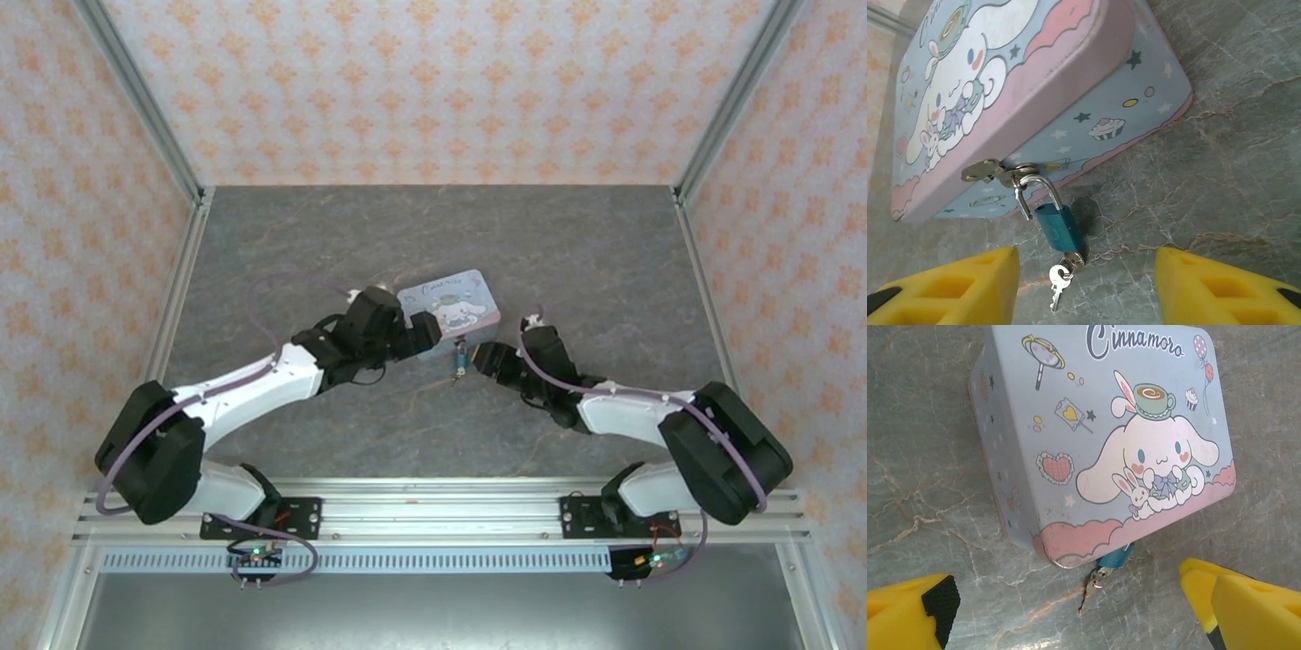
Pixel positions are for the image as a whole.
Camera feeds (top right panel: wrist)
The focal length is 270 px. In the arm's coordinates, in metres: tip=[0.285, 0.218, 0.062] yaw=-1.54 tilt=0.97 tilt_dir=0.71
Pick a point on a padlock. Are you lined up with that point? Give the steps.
Padlock: at (1060, 229)
Going straight down, the gripper lands at: (1152, 250)
Error right in the image ~ -0.040 m
Error up in the image ~ 0.009 m
Image right, in the arm's axes = (cos(yaw), sin(yaw)) = (cos(-1.54), sin(-1.54)) = (0.031, -1.000)
Image up, in the arm's axes = (-sin(yaw), cos(yaw)) = (1.000, 0.031)
Move = error right * image right + error up * image up = -0.040 * (0.031, -1.000) + 0.009 * (1.000, 0.031) = (0.008, 0.040) m
New position = tip + move = (0.285, 0.218) + (0.008, 0.040) = (0.293, 0.258) m
Distance to move = sqrt(0.008**2 + 0.040**2) = 0.041 m
Lined up (within 0.02 m)? 0.041 >= 0.02, so no
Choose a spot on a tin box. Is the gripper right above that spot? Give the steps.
Tin box: at (1037, 81)
Going straight down, the gripper lands at: (1152, 250)
Error right in the image ~ 0.005 m, after correcting for the viewing angle (in raw pixels, the point is left of the landing spot)
Error up in the image ~ 0.056 m
Image right, in the arm's axes = (cos(yaw), sin(yaw)) = (cos(-1.54), sin(-1.54)) = (0.031, -1.000)
Image up, in the arm's axes = (-sin(yaw), cos(yaw)) = (1.000, 0.031)
Move = error right * image right + error up * image up = 0.005 * (0.031, -1.000) + 0.056 * (1.000, 0.031) = (0.056, -0.003) m
New position = tip + move = (0.285, 0.218) + (0.056, -0.003) = (0.341, 0.215) m
Distance to move = sqrt(0.056**2 + (-0.003)**2) = 0.056 m
Lined up (within 0.02 m)? 0.056 >= 0.02, so no
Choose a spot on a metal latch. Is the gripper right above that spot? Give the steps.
Metal latch: at (985, 170)
Going straight down, the gripper lands at: (1152, 250)
Error right in the image ~ -0.044 m
Error up in the image ~ 0.035 m
Image right, in the arm's axes = (cos(yaw), sin(yaw)) = (cos(-1.54), sin(-1.54)) = (0.031, -1.000)
Image up, in the arm's axes = (-sin(yaw), cos(yaw)) = (1.000, 0.031)
Move = error right * image right + error up * image up = -0.044 * (0.031, -1.000) + 0.035 * (1.000, 0.031) = (0.034, 0.045) m
New position = tip + move = (0.285, 0.218) + (0.034, 0.045) = (0.319, 0.263) m
Distance to move = sqrt(0.034**2 + 0.045**2) = 0.056 m
Lined up (within 0.02 m)? 0.056 >= 0.02, so no
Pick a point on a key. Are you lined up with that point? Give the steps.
Key: at (1057, 279)
Going straight down, the gripper lands at: (1152, 250)
Error right in the image ~ -0.062 m
Error up in the image ~ -0.020 m
Image right, in the arm's axes = (cos(yaw), sin(yaw)) = (cos(-1.54), sin(-1.54)) = (0.031, -1.000)
Image up, in the arm's axes = (-sin(yaw), cos(yaw)) = (1.000, 0.031)
Move = error right * image right + error up * image up = -0.062 * (0.031, -1.000) + (-0.020) * (1.000, 0.031) = (-0.022, 0.061) m
New position = tip + move = (0.285, 0.218) + (-0.022, 0.061) = (0.263, 0.279) m
Distance to move = sqrt((-0.022)**2 + 0.061**2) = 0.065 m
Lined up (within 0.02 m)? 0.065 >= 0.02, so no
